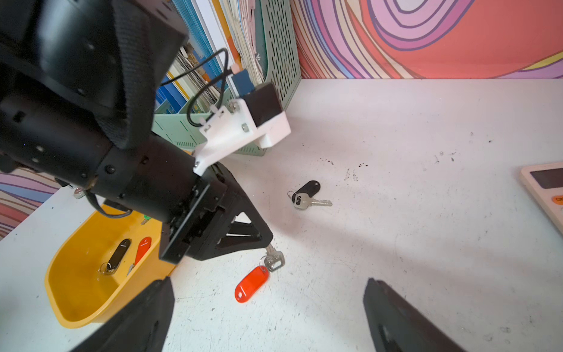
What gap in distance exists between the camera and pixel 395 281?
220mm

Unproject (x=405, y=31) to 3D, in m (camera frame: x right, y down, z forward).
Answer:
(0.234, -0.255, 0.397)

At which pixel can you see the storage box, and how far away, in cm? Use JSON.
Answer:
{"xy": [82, 297], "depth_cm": 26.6}

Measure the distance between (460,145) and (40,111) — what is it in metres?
0.44

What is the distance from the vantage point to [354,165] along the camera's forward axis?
325 mm

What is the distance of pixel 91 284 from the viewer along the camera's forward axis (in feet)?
0.96

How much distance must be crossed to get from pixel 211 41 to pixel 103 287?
408 millimetres

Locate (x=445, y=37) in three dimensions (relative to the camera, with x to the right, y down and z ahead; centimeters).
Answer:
(29.2, -23.0, 37.8)

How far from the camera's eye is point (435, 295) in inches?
8.10

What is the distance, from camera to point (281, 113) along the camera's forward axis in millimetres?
172

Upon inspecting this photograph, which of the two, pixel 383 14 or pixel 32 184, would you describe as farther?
pixel 32 184

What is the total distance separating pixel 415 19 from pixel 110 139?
19.58 inches

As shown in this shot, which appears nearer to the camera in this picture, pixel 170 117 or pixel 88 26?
pixel 88 26

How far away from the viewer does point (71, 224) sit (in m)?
0.41

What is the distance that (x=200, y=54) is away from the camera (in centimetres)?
37.5

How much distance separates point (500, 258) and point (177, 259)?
0.998ft

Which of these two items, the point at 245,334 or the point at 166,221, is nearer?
the point at 166,221

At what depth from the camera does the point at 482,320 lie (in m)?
0.19
